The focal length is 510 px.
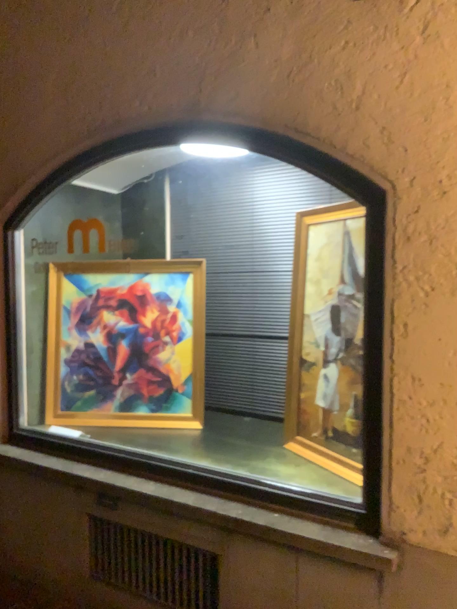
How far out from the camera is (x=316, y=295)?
2.31 meters

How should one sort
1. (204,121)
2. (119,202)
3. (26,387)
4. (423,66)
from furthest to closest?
(119,202), (26,387), (204,121), (423,66)

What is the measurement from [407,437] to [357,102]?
42.1 inches

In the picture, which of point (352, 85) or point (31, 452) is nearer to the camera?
point (352, 85)

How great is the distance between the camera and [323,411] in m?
2.28

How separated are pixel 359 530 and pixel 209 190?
2.05 meters

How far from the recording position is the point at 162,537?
2123 millimetres

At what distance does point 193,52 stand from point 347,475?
1747 millimetres

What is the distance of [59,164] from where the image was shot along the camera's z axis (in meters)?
2.33

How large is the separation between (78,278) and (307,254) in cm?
128

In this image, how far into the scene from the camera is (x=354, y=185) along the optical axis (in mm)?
1700

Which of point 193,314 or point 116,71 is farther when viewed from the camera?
point 193,314

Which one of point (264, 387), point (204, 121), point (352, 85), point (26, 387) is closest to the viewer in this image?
point (352, 85)

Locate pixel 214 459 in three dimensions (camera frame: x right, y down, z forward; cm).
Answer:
(-6, 67, 213)

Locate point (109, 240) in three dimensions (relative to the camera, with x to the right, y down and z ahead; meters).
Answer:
(-0.75, -0.37, 3.27)

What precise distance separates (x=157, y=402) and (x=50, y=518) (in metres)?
0.76

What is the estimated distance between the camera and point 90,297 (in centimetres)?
287

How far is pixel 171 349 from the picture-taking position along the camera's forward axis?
2803 millimetres

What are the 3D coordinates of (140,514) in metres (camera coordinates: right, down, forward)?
(-0.36, 0.90, 2.15)

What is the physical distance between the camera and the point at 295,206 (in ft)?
9.02

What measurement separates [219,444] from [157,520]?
45 centimetres

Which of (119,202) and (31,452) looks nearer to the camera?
(31,452)

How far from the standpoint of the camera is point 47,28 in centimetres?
234
